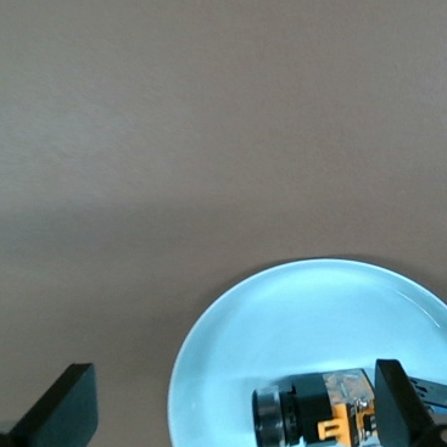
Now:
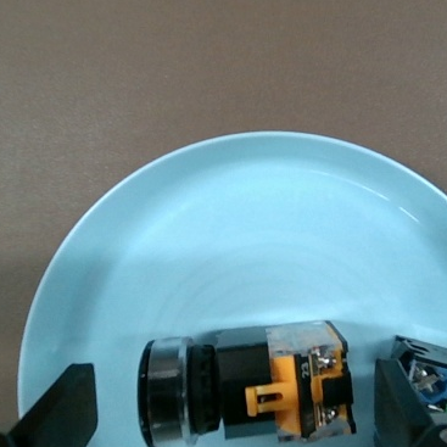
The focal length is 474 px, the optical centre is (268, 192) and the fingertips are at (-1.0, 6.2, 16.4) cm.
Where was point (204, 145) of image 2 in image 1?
[282, 267]
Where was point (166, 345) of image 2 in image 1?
[265, 392]
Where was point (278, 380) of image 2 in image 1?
[336, 417]
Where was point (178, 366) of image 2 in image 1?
[276, 408]
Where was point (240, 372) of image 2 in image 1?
[314, 412]
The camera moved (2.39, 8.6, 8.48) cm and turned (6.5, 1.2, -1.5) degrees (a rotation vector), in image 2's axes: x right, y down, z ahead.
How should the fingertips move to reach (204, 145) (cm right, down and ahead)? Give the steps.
In image 1: (282, 267)
Lens distortion: small
Corrected for the turn = (282, 267) rotated by (-6.5, -1.2, 1.5) degrees = (270, 324)
Shift in y = 324 - 145 = 179 px
Pixels from centre = 324 - 192 = 132 px
Depth = (focal length * move down - pixels from centre * move ahead) / shift = (474 * 8.6 - 132 * 8.48) / 179 = (4076.4 - 1119.36) / 179 = 2957.04 / 179 = 16.5 cm
Right of the camera = (x - centre x) * depth / focal length = (204 - 268) * 16.5 / 474 = -2.2 cm
Down from the camera = (y - centre y) * depth / focal length = (145 - 192) * 16.5 / 474 = -1.6 cm
Offset = (right, down, depth) - fingertips = (-2.2, -1.6, 16.5) - (-1.0, 6.2, 16.4) = (-1.2, -7.8, 0.1) cm
Would closing now pinch that exact spot? no
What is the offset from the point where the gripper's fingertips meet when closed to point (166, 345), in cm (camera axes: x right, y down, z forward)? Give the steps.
In image 1: (265, 392)
Lens distortion: small
Corrected for the turn = (265, 392) rotated by (-6.5, -1.2, 1.5) degrees = (248, 459)
Shift in y = 459 - 345 = 114 px
Pixels from centre = 459 - 192 = 267 px
Depth = (focal length * move down - pixels from centre * move ahead) / shift = (474 * 8.6 - 267 * 8.48) / 114 = (4076.4 - 2264.16) / 114 = 1812.24 / 114 = 15.9 cm
Right of the camera = (x - centre x) * depth / focal length = (166 - 268) * 15.9 / 474 = -3.4 cm
Down from the camera = (y - centre y) * depth / focal length = (345 - 192) * 15.9 / 474 = 5.1 cm
Offset = (right, down, depth) - fingertips = (-3.4, 5.1, 15.9) - (-1.0, 6.2, 16.4) = (-2.4, -1.1, -0.5) cm
Would closing now pinch that exact spot? maybe
